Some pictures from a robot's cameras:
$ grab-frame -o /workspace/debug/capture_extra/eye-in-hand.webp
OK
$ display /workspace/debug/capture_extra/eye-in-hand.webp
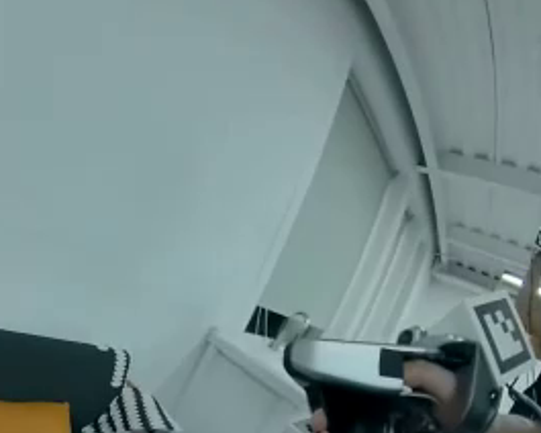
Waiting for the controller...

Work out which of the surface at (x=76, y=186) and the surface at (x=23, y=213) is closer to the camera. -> the surface at (x=23, y=213)
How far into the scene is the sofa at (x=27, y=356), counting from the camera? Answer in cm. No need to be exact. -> 60 centimetres
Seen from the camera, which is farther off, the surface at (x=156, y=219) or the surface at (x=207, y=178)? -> the surface at (x=207, y=178)
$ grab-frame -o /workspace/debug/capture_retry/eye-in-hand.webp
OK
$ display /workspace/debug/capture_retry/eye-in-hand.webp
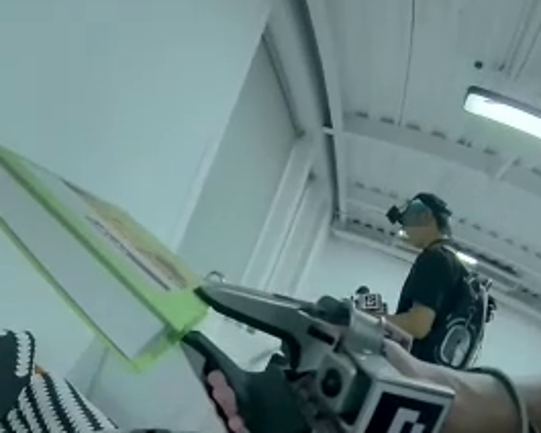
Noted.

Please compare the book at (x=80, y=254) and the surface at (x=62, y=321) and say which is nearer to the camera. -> the book at (x=80, y=254)
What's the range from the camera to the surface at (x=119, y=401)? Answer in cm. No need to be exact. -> 82 centimetres
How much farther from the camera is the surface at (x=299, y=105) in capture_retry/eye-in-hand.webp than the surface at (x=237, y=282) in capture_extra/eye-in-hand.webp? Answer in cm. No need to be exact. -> 130 centimetres
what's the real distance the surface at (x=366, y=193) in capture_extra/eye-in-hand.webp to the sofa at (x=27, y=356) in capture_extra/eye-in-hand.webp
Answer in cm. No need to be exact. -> 277 centimetres
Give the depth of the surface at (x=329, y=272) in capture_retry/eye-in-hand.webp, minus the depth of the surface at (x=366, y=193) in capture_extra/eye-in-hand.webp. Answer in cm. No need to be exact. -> 129 centimetres
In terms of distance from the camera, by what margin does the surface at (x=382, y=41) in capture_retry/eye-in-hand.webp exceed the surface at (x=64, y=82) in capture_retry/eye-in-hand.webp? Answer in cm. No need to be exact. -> 180 centimetres
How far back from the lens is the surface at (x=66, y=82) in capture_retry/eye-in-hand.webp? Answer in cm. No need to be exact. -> 52 centimetres
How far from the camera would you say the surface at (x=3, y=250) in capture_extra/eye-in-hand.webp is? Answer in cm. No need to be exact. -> 59 centimetres
